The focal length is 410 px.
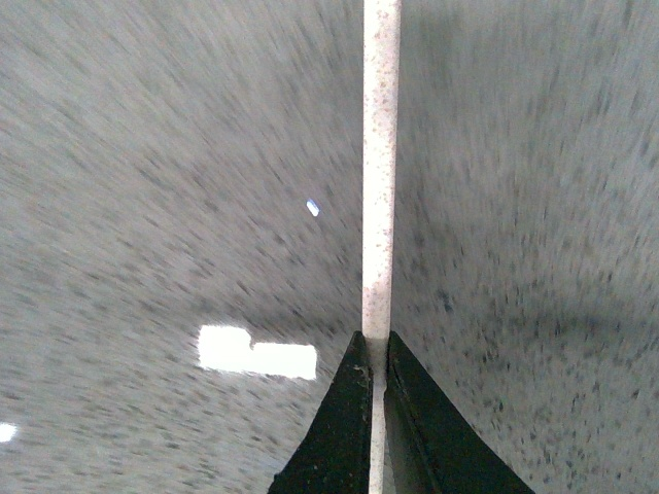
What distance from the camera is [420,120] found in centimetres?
16.4

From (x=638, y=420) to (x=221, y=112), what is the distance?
0.201 m

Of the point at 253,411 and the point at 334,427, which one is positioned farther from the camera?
the point at 253,411

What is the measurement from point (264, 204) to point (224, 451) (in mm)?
98

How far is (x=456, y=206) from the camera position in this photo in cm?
16.1

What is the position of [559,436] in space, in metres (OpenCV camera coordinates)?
(0.088, 0.071, 0.155)

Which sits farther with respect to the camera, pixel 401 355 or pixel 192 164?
pixel 192 164

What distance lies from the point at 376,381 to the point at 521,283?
9.6 cm

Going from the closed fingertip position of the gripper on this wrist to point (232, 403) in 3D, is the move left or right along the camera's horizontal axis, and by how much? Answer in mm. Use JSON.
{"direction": "left", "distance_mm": 46}

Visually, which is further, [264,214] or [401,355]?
[264,214]

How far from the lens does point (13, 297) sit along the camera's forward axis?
6.74 inches

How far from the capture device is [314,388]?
159mm

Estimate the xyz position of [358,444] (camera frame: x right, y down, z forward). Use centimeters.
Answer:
(0.5, 3.1, 6.5)

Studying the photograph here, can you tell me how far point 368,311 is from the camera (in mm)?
93

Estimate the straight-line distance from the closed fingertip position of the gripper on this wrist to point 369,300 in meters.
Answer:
0.014

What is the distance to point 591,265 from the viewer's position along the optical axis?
0.157 m

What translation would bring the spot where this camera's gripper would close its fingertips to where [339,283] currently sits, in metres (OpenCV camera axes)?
(-0.004, -0.010, 0.060)

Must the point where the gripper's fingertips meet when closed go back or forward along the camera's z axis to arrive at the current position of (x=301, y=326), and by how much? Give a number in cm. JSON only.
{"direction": "forward", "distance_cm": 6.0}

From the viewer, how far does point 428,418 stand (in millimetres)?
71

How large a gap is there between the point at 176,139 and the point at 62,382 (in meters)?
0.110

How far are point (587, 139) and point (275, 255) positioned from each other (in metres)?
0.130

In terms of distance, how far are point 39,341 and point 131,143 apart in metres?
0.090

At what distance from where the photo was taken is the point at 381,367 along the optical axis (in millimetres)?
90

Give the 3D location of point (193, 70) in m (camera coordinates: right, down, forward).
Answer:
(-0.057, -0.076, 0.169)

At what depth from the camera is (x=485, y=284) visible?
0.160 meters
